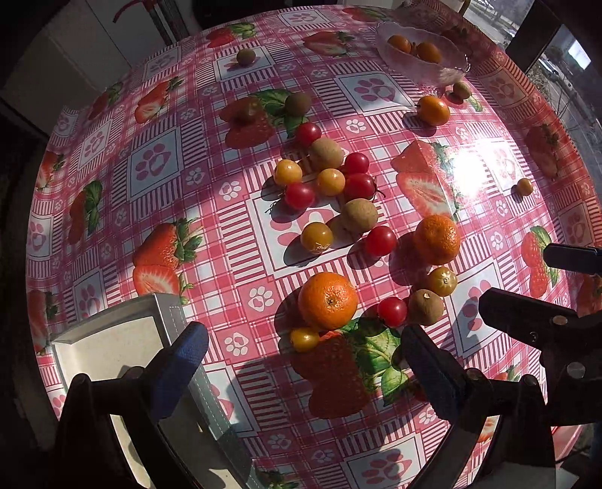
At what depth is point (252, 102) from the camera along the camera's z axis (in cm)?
18.3

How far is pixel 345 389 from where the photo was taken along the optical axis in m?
0.158

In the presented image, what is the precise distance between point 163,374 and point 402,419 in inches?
7.38

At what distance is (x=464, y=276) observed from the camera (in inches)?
6.56

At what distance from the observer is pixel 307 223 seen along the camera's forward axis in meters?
0.181

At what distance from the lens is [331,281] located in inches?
5.69

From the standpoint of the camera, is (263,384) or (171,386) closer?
(171,386)

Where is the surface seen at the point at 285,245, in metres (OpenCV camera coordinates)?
(-0.014, -0.009, 0.179)

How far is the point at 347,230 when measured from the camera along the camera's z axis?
17.9 cm

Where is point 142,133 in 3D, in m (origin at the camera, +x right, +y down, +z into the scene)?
(-0.200, -0.153, 0.208)

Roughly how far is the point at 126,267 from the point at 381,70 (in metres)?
0.369

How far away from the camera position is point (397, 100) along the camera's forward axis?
0.199 metres

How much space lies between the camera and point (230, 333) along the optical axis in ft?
0.553

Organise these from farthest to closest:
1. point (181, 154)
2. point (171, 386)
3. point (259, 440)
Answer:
point (181, 154)
point (259, 440)
point (171, 386)

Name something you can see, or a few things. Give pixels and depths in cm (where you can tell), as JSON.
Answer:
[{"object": "pink strawberry-print tablecloth", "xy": [240, 271], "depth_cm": 17.7}, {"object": "glass bowl", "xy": [421, 62]}, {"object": "white square tray", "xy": [112, 350]}]

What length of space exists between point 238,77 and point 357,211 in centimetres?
23.0

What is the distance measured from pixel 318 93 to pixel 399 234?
0.170 metres

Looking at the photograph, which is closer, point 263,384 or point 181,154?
point 263,384
